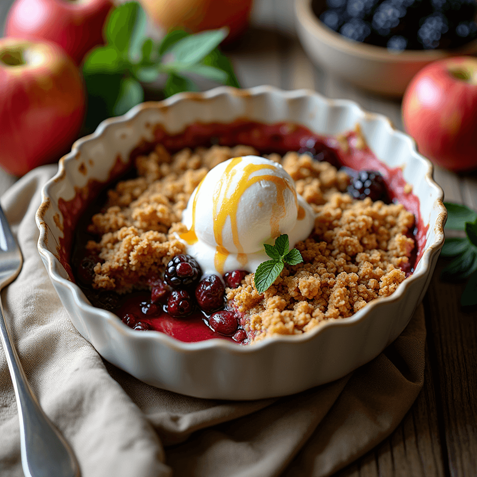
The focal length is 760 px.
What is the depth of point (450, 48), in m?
0.533
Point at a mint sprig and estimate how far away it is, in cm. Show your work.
Location: (275, 262)
Opposite edges: (256, 289), (289, 242)
Span in the image = sqrt((289 - 256)^2 + (289 - 242)^2) = 57 px
Actual span: about 2.9 cm
Depth = focal length * actual span / span in the image = 760 * 2.9 / 57 = 38.7 cm
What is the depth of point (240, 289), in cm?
38.5
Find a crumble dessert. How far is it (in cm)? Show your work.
Location: (300, 290)
Opposite edges: (88, 242), (410, 252)
Span in the image = sqrt((410 - 88)^2 + (252 - 242)^2) = 322 px
Actual span: about 17.1 cm
Depth = focal length * actual span / span in the image = 760 * 17.1 / 322 = 40.4 cm
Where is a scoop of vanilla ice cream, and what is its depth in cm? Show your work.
Location: (243, 214)
Opposite edges: (187, 247), (294, 183)
Span in the image = sqrt((294 - 187)^2 + (247 - 183)^2) = 125 px
Actual span: about 6.5 cm
Depth = focal length * actual span / span in the image = 760 * 6.5 / 125 = 39.5 cm
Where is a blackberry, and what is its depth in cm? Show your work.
Location: (369, 186)
Opposite edges: (351, 182), (387, 191)
Span in the image = sqrt((387 - 351)^2 + (191 - 182)^2) = 37 px
Actual span: about 2.2 cm
Depth = focal length * actual span / span in the image = 760 * 2.2 / 37 = 45.2 cm
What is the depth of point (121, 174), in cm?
46.5
